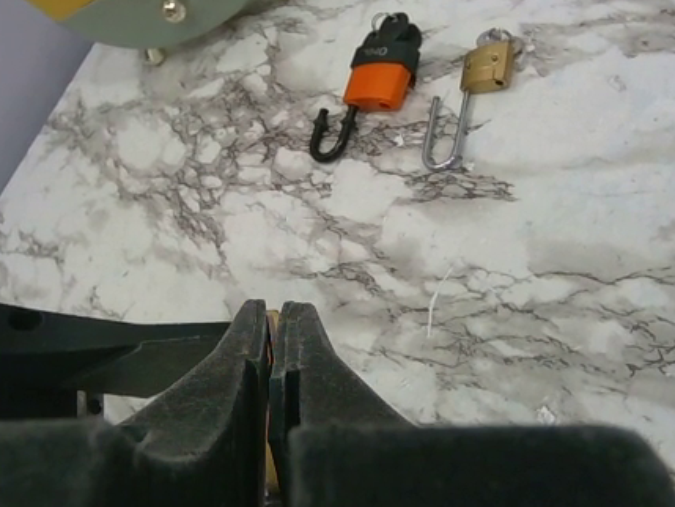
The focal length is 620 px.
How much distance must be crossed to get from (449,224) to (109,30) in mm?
365

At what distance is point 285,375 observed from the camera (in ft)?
0.32

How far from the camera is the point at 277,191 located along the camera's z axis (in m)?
0.44

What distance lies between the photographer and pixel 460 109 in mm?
378

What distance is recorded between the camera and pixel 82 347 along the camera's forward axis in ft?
0.61

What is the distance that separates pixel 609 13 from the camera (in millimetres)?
358

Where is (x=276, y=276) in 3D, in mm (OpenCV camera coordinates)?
(-40, 15, 404)

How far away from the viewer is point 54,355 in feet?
0.60

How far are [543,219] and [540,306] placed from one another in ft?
0.16

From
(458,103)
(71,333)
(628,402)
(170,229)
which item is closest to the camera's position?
(71,333)

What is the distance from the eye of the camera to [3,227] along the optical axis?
622 millimetres

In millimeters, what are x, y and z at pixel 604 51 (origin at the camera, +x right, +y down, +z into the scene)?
(149, -113, 349)

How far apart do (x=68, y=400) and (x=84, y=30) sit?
1.385ft

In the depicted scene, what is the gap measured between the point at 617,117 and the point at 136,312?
0.35 m

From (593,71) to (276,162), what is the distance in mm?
216

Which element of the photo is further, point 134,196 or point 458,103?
point 134,196

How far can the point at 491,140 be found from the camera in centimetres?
36.3

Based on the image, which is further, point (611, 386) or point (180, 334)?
point (611, 386)

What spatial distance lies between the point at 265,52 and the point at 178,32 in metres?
0.09

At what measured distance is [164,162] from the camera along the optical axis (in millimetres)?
520

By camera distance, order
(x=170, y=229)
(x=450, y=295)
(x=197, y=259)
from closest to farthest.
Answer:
(x=450, y=295)
(x=197, y=259)
(x=170, y=229)

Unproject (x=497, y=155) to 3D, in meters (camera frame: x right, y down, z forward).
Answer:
(0.091, -0.056, 0.357)
